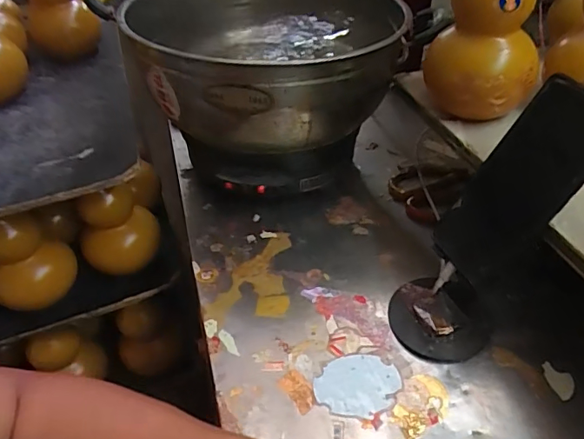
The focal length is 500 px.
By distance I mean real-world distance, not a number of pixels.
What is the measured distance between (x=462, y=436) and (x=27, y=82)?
0.665 metres

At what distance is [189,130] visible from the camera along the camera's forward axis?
1.757ft

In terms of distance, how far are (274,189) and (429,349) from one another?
0.237m

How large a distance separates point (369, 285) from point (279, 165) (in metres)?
0.167

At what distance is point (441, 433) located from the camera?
38.1 cm

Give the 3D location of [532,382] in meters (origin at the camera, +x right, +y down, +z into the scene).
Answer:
(0.199, 0.135, 0.406)

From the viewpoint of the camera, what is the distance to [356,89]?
1.613 feet

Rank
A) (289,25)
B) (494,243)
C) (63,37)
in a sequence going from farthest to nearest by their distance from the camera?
(63,37), (289,25), (494,243)

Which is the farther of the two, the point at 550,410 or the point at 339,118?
the point at 339,118

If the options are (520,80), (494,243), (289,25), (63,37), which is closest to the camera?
(494,243)

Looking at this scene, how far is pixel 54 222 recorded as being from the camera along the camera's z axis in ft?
2.312

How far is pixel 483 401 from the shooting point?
0.398 meters

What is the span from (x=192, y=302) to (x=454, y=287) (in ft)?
1.331

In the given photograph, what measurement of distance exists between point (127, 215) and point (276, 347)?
31.7 cm

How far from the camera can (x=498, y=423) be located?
15.08 inches

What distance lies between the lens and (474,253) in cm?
39.6

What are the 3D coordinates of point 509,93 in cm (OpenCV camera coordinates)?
(19.5, -11.3, 44.0)

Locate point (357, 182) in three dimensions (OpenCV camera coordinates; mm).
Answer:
(81, -45, 617)

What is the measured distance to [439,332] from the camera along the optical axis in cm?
43.7

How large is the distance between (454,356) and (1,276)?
1.724 feet

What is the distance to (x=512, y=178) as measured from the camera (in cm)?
38.9

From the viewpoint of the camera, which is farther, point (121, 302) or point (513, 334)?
point (121, 302)

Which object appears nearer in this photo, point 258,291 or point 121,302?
point 258,291
